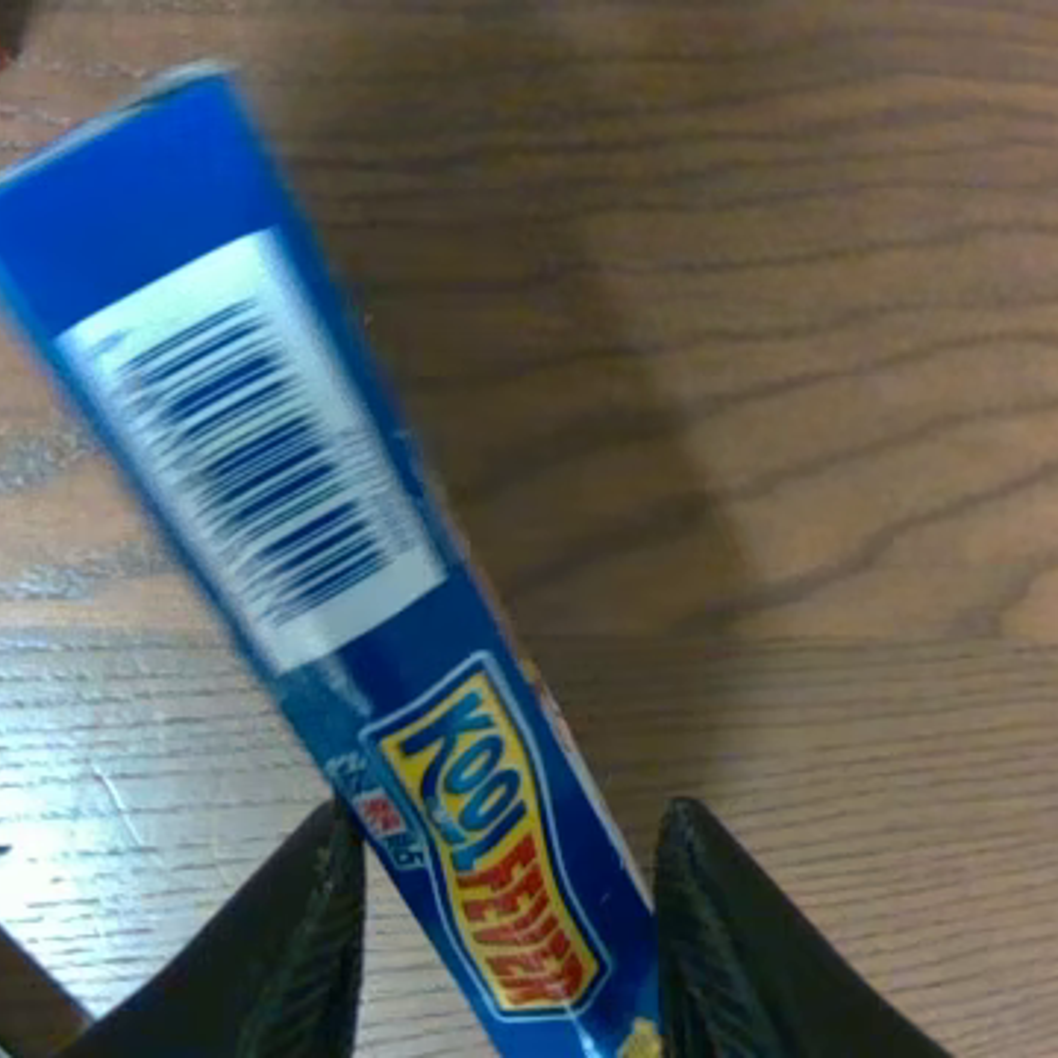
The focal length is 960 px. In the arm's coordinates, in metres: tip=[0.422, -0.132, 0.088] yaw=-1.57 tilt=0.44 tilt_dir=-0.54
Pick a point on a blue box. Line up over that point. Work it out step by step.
Blue box: at (136, 245)
Going straight down, the gripper lands at: (506, 875)
Error right in the picture: about -0.033 m
Error up in the picture: about 0.057 m
Picture right, in the arm's axes = (cos(yaw), sin(yaw)) = (cos(-1.57), sin(-1.57)) = (0.001, -1.000)
Picture up, in the arm's axes = (-sin(yaw), cos(yaw)) = (1.000, 0.001)
Move = error right * picture right + error up * picture up = -0.033 * (0.001, -1.000) + 0.057 * (1.000, 0.001) = (0.057, 0.033) m
Target = tip + move = (0.422, -0.132) + (0.057, 0.033) = (0.479, -0.099) m
Distance to move = sqrt(0.057^2 + 0.033^2) = 0.066 m
Lined up to begin with (within 0.02 m)? 0.066 >= 0.02, so no
